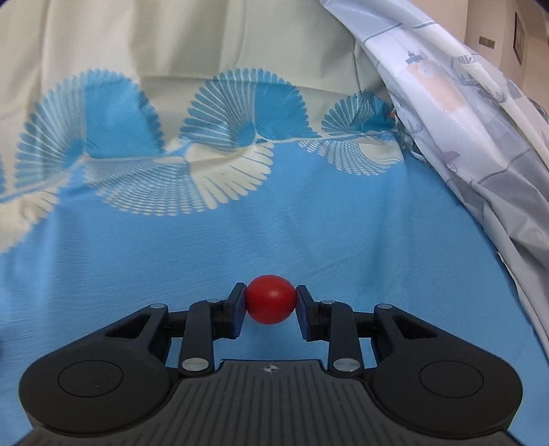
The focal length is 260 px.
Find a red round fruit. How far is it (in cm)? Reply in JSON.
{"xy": [271, 297], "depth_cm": 12.1}
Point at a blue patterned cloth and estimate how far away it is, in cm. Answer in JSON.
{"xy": [132, 222], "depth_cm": 23.5}
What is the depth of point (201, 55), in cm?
32.2
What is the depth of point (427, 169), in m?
0.42
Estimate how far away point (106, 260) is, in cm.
19.3
